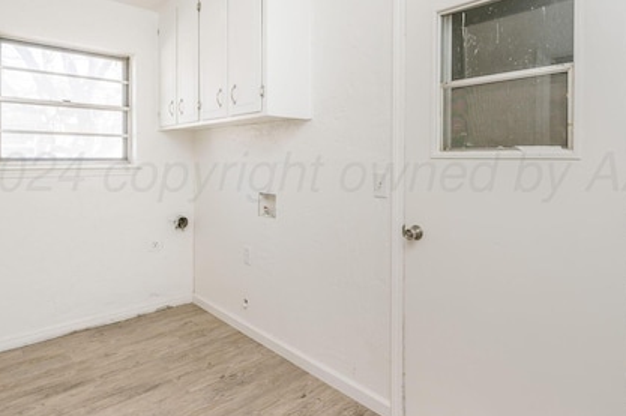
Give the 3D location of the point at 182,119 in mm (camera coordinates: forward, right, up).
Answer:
(2901, -976, 673)

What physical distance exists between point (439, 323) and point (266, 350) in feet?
4.47

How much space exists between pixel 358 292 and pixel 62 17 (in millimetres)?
2829

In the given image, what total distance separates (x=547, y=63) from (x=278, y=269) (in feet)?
6.24

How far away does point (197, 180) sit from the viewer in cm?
353

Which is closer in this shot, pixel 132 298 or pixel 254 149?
pixel 254 149

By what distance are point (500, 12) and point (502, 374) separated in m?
1.42

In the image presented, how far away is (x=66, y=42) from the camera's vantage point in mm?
2807

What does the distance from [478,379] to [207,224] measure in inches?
94.3

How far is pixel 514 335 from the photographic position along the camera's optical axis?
1.56 metres

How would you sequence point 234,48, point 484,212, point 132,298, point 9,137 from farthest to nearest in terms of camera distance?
point 132,298
point 9,137
point 234,48
point 484,212

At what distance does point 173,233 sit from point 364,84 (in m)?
2.29

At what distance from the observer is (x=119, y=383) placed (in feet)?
7.74

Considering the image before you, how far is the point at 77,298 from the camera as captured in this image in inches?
120

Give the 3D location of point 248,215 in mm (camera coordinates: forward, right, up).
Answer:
(2906, -473, -42)

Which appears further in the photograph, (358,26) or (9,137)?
(9,137)

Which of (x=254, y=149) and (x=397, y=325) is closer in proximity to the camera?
(x=397, y=325)

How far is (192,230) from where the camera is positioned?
363cm

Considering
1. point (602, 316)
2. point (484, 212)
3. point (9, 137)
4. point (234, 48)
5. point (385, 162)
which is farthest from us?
point (9, 137)

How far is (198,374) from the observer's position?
2451 millimetres

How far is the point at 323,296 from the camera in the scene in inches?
92.6

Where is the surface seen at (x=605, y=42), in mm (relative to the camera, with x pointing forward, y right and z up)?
(1249, 953, 542)

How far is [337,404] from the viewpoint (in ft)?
7.10
